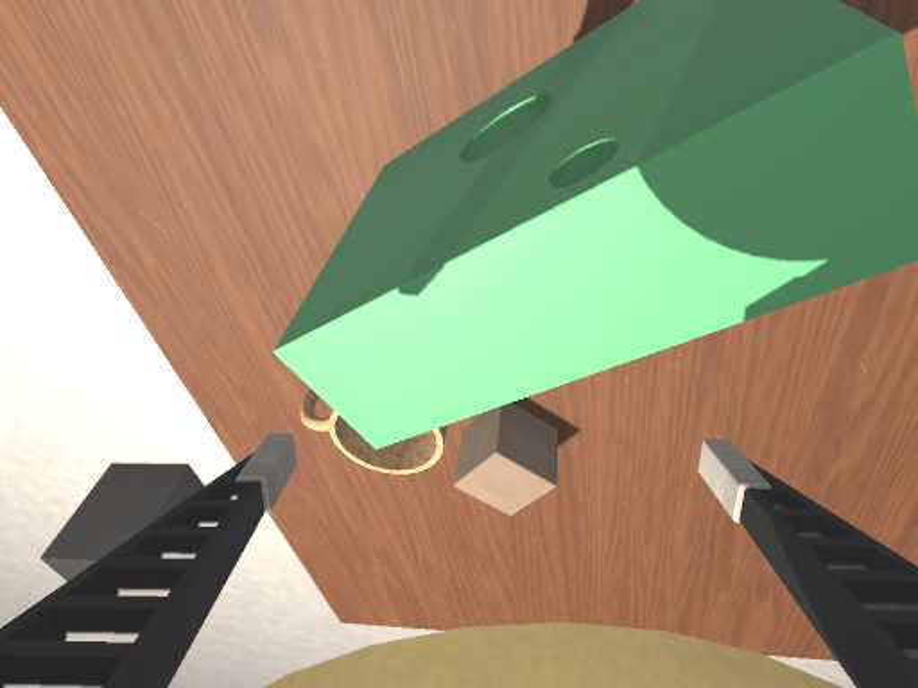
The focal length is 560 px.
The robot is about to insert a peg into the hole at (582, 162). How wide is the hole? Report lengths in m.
0.024

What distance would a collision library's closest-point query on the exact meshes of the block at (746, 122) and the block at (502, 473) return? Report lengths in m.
0.148

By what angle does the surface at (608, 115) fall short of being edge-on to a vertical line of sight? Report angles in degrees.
0

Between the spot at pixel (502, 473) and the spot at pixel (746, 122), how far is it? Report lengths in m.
0.339

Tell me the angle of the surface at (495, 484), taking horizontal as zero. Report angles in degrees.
0

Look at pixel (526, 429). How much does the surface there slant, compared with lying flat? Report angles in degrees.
90

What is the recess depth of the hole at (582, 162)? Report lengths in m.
0.006

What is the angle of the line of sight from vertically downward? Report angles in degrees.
41

